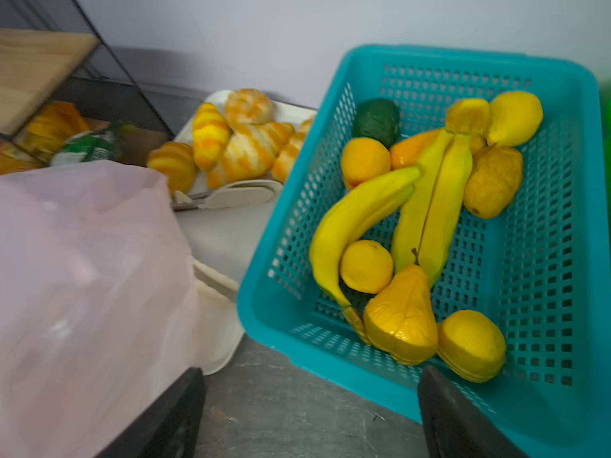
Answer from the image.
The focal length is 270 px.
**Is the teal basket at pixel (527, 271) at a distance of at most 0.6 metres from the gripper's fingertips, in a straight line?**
yes

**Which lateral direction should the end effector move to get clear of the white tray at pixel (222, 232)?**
right

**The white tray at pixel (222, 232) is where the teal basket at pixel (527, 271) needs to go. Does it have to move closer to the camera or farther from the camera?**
farther

